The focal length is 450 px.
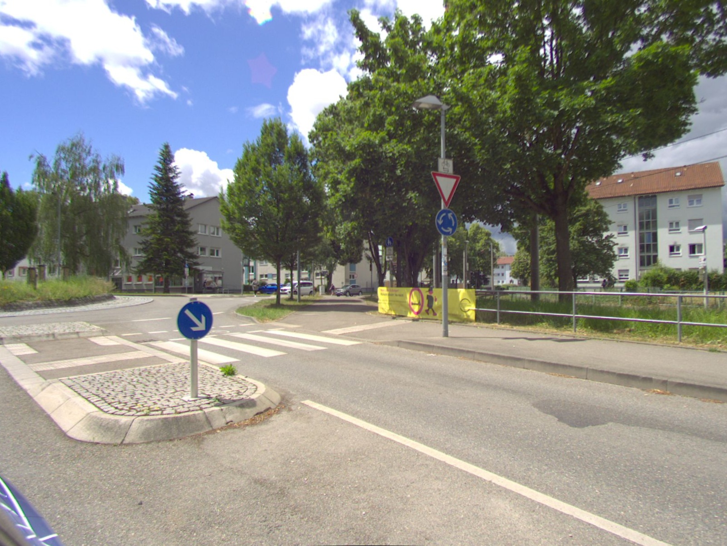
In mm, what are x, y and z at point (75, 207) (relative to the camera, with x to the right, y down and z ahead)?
(-30545, -6794, 48645)

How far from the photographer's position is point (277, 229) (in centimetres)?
2032

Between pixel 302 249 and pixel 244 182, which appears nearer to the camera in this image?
pixel 244 182

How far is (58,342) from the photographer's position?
1085 cm

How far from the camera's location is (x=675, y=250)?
180ft

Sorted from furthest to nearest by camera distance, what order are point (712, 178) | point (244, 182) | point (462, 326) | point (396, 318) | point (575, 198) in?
point (712, 178)
point (244, 182)
point (575, 198)
point (396, 318)
point (462, 326)

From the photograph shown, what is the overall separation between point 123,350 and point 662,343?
1045cm

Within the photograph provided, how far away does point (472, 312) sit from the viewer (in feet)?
39.6

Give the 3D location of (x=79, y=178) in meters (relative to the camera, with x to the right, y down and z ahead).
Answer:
(-30.02, -9.76, 48.52)

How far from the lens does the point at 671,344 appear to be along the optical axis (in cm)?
805

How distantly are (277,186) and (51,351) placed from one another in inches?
482

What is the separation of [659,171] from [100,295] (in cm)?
6298

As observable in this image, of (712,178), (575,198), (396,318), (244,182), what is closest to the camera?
(396,318)

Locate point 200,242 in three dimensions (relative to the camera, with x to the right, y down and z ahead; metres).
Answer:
(-20.77, -3.82, 58.05)

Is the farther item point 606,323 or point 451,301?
point 451,301

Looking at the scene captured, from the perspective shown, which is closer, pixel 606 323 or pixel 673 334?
pixel 673 334

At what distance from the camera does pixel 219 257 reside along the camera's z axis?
61.5 metres

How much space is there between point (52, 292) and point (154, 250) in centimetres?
2548

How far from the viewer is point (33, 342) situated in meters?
11.0

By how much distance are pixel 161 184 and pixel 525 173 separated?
4451cm

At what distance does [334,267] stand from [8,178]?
121 feet

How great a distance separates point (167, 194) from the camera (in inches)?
1985

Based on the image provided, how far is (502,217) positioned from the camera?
18544 mm
